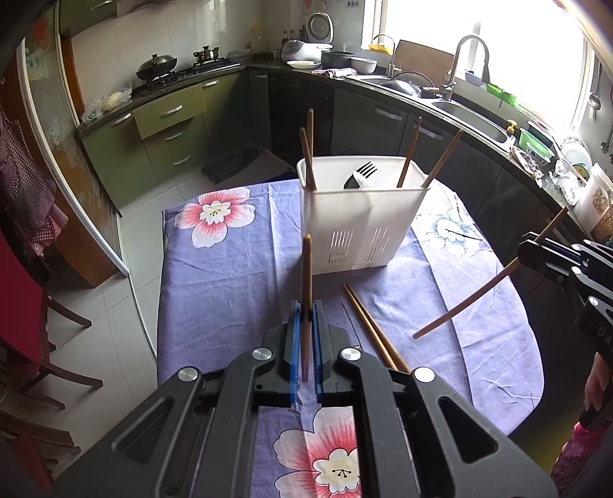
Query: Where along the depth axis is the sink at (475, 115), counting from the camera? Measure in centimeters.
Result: Roughly 77.8 centimeters.
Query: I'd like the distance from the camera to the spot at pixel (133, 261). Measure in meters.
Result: Its depth is about 1.201 meters.
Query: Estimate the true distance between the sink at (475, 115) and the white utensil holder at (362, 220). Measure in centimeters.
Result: About 112.5 centimeters apart.
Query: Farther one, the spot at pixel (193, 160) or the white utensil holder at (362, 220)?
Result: The more distant is the spot at pixel (193, 160).
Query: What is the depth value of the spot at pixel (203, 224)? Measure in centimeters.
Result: Depth: 40.5 centimeters.
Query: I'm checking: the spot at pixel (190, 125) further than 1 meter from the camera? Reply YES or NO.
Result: YES
